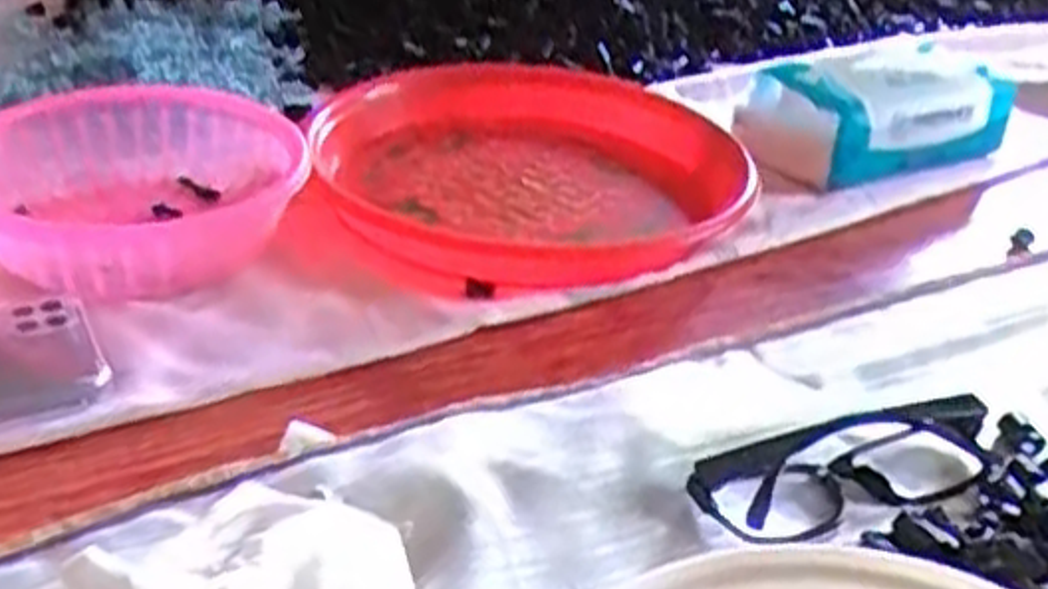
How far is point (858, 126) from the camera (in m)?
0.70
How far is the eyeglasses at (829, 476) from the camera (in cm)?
45.7
